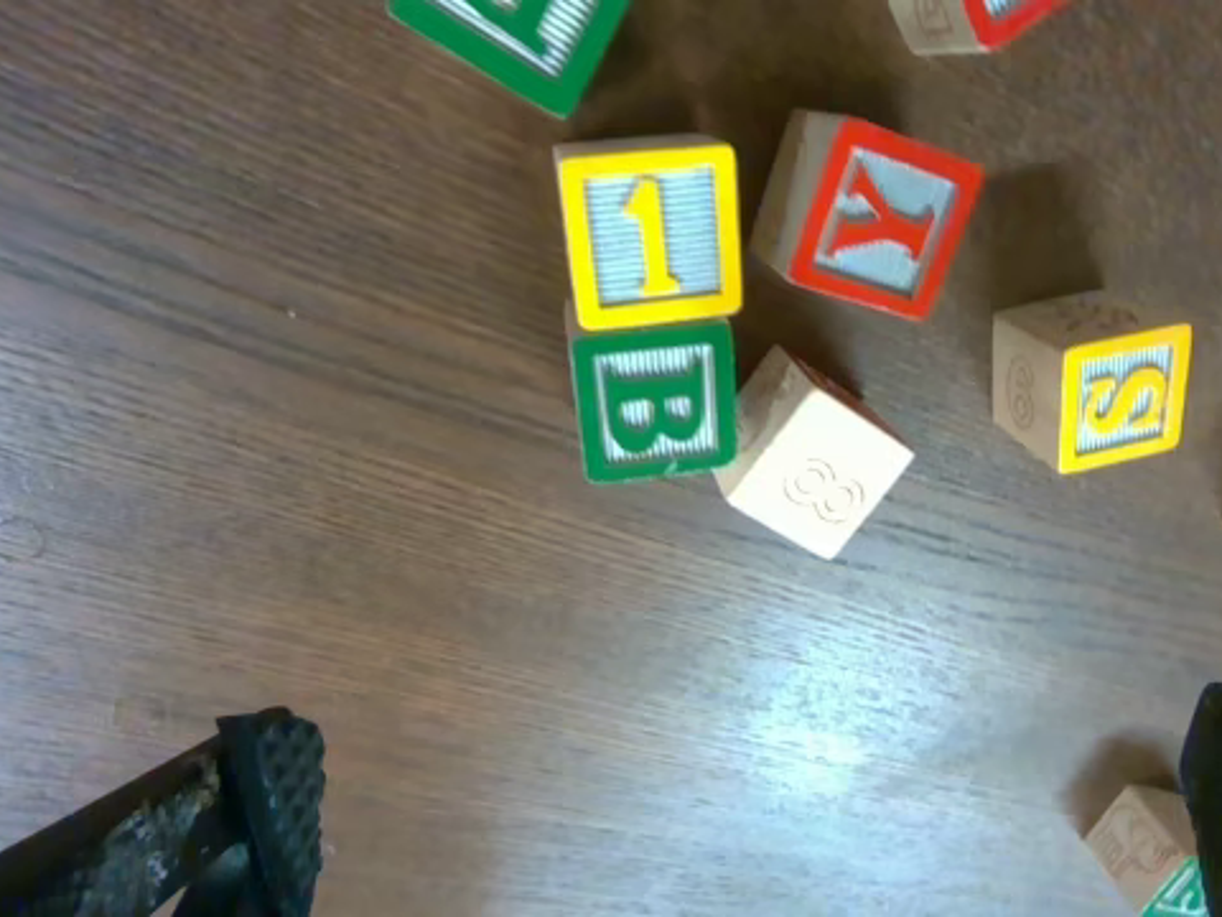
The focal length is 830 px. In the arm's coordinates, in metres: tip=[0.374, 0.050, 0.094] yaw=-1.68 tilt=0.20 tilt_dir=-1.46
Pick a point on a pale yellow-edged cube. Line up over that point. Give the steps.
Pale yellow-edged cube: pixel (818, 467)
Spot straight below the gripper: (646, 477)
Offset right in the picture ≈ 0.035 m
Offset up in the picture ≈ 0.000 m
Picture right, in the arm's axes = (cos(yaw), sin(yaw)) = (cos(-1.68), sin(-1.68)) = (-0.109, -0.994)
Picture up, in the arm's axes = (-sin(yaw), cos(yaw)) = (0.994, -0.109)
Move = offset right · picture right + offset up · picture up = 0.035 · (-0.109, -0.994) + 0.000 · (0.994, -0.109) = (-0.004, -0.035) m
Goal = tip + move = (0.374, 0.050) + (-0.004, -0.035) = (0.370, 0.015) m
Distance to move = √((-0.004)² + (-0.035)²) = 0.035 m
Lined up already (within 0.02 m)? 0.035 ≥ 0.02, so no
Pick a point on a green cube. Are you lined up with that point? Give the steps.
Green cube: pixel (655, 373)
Spot straight below the gripper: (646, 477)
Offset right in the picture ≈ 0.003 m
Offset up in the picture ≈ 0.021 m
Picture right, in the arm's axes = (cos(yaw), sin(yaw)) = (cos(-1.68), sin(-1.68)) = (-0.109, -0.994)
Picture up, in the arm's axes = (-sin(yaw), cos(yaw)) = (0.994, -0.109)
Move = offset right · picture right + offset up · picture up = 0.003 · (-0.109, -0.994) + 0.021 · (0.994, -0.109) = (0.021, -0.005) m
Goal = tip + move = (0.374, 0.050) + (0.021, -0.005) = (0.395, 0.045) m
Distance to move = √(0.021² + (-0.005)²) = 0.022 m
Lined up (within 0.02 m)? 0.022 ≥ 0.02, so no
